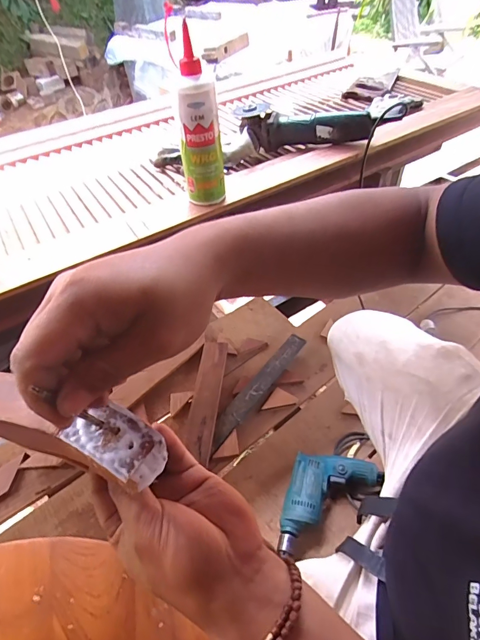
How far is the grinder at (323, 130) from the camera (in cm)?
76.8
